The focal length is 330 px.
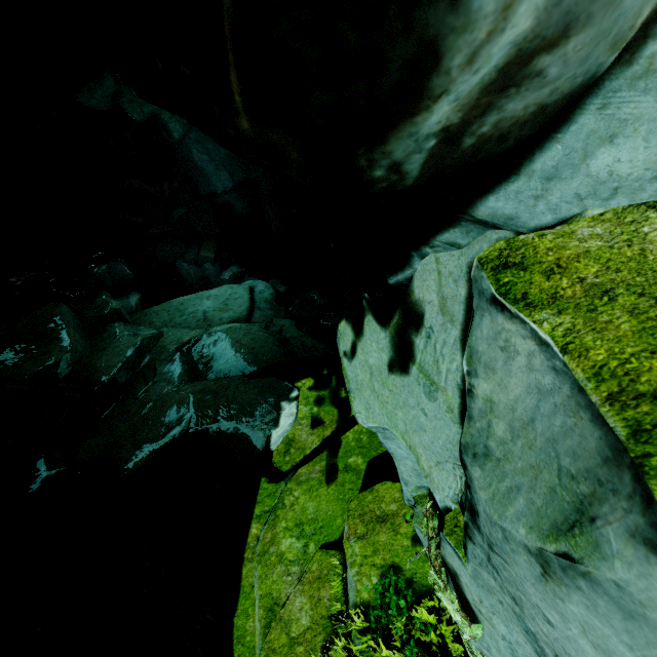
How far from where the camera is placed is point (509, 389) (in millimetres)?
1139

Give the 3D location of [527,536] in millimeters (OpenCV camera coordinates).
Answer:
(642, 672, 1062)

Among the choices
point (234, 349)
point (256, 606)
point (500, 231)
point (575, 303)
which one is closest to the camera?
point (575, 303)

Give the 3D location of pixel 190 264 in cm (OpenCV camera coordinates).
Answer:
(-829, -385, 1972)

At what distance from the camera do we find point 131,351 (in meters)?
11.0

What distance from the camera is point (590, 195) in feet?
3.61

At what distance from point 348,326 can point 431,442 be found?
139 cm

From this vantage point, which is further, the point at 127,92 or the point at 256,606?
the point at 127,92

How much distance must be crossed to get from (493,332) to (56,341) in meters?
13.8

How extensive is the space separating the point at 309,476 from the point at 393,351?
14.7ft

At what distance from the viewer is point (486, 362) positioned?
124 centimetres

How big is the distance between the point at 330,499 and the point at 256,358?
5076mm

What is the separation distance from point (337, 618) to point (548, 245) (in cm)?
494

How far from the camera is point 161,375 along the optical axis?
10125 mm

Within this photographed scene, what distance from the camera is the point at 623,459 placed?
71 centimetres

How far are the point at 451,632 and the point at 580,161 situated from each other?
15.0ft

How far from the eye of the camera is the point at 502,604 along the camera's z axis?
68.3 inches

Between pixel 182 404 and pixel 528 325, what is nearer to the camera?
pixel 528 325

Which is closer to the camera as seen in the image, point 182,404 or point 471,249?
point 471,249

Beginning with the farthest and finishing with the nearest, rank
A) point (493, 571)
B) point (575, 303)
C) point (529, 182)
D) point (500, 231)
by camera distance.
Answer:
1. point (493, 571)
2. point (500, 231)
3. point (529, 182)
4. point (575, 303)

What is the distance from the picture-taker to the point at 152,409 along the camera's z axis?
8.96m

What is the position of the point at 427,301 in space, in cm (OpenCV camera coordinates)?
(65, -18, 215)

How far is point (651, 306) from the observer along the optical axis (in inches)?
33.1
